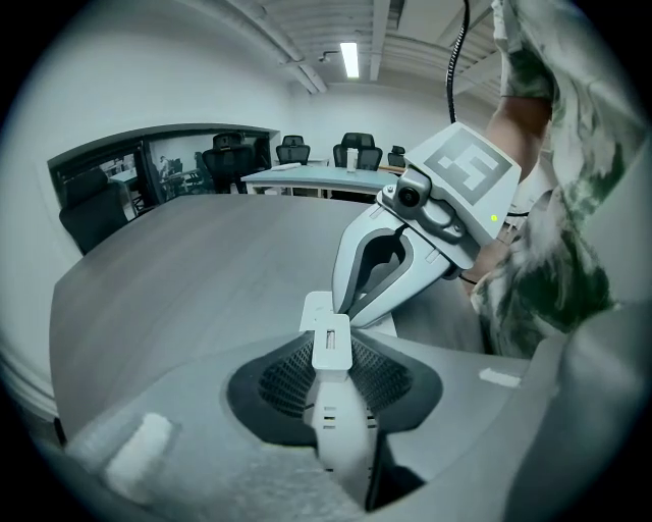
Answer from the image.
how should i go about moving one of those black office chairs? hold it by the backrest and push it slowly, keeping it clear of the furniture and walls.
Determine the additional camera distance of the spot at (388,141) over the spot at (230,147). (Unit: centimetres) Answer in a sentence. The spot at (388,141) is 159.4 centimetres farther back.
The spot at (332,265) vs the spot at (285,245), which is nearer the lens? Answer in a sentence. It looks like the spot at (332,265) is nearer.
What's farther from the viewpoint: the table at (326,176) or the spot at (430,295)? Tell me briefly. Probably the table at (326,176).
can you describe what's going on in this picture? it's a wide fisheye view of a room with a big grey table, black office chairs and a lighter table at the back. a person in a green and white patterned top is on the right, next to a white gripper device with a square marker on it. the gripper's jaws are down by a small white object, close to the dark textured fingers at the bottom.
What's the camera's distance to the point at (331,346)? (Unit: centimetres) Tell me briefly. Roughly 9.3 centimetres.
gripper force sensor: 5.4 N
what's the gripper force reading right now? 5.4 N
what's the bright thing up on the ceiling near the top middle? a rectangular ceiling light
